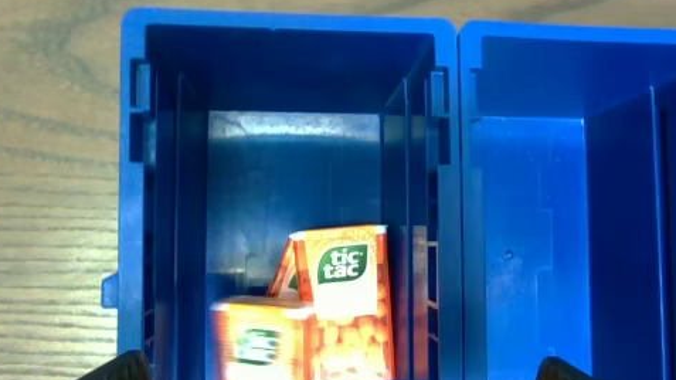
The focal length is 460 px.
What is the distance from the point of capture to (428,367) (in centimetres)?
13.8

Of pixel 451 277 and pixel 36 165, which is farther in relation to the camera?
pixel 36 165

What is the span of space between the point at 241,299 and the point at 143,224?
61 millimetres

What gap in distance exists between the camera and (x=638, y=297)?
0.605 ft

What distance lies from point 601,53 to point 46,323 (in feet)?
0.797

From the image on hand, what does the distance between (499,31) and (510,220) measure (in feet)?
0.335

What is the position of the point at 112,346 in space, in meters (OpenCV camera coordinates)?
(-0.100, 0.069, 0.198)

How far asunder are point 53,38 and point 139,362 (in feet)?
0.588

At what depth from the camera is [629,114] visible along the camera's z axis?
195 millimetres

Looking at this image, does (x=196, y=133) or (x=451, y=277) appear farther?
(x=196, y=133)

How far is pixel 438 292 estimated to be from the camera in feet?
0.429

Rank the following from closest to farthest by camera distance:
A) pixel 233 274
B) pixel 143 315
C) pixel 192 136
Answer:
pixel 143 315
pixel 192 136
pixel 233 274

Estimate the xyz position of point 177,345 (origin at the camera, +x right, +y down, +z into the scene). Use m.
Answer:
(-0.055, 0.053, 0.154)

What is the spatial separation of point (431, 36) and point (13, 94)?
0.186 m

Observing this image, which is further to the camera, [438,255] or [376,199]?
[376,199]

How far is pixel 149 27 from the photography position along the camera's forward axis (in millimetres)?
135

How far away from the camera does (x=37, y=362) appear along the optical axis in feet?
0.636

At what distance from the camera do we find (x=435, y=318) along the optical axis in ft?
0.441

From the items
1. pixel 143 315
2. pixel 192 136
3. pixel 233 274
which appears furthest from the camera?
pixel 233 274

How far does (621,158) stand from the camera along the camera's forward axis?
0.198m

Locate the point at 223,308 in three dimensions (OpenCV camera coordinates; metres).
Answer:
(-0.043, 0.044, 0.169)

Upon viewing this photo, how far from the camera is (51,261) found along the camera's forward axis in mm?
199

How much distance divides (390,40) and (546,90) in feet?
0.268
